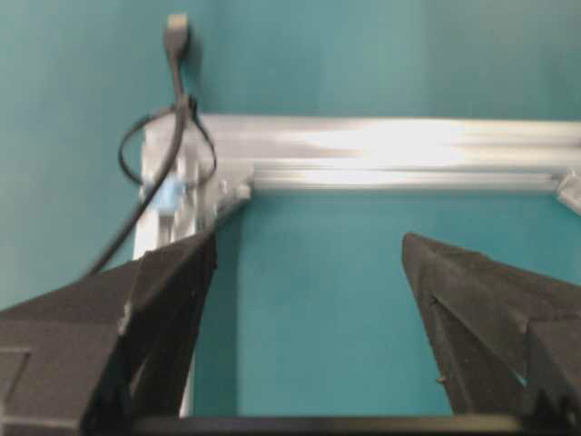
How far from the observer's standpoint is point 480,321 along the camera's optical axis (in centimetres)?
10.4

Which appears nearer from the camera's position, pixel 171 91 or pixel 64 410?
pixel 64 410

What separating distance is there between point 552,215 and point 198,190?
201 mm

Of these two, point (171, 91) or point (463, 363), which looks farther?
point (171, 91)

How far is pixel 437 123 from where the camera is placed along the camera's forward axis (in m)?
0.326

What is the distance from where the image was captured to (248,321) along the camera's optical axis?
0.983 ft

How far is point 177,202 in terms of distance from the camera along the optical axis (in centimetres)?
29.0

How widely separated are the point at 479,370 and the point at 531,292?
0.029m

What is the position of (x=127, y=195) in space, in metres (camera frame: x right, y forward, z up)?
(-0.088, 0.326, 0.017)

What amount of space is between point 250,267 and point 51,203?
11.4 cm

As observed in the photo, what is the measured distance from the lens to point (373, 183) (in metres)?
0.331

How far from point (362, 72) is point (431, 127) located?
7.4 centimetres

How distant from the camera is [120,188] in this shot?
32.8 centimetres

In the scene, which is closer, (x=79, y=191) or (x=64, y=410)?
(x=64, y=410)

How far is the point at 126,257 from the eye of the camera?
0.311 metres

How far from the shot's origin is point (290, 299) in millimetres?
306

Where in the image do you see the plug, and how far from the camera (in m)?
(177, 27), 0.366 m

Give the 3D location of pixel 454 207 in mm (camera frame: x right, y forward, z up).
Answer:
(96, 337, 11)
